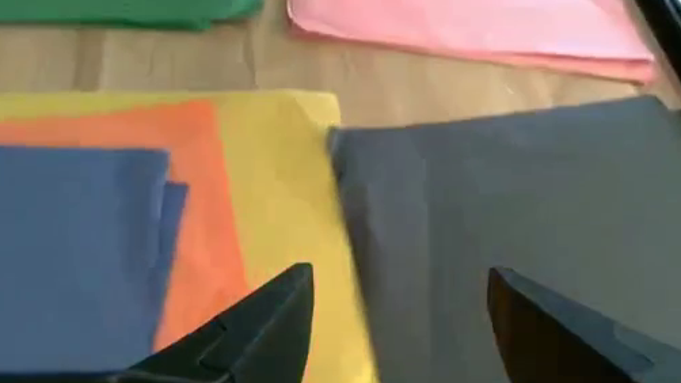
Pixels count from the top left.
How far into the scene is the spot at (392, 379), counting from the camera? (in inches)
8.2 inches
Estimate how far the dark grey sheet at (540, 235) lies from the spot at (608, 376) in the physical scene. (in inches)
8.8 inches
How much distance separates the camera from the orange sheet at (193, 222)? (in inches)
8.9 inches
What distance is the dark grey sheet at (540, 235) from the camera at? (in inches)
10.4 inches
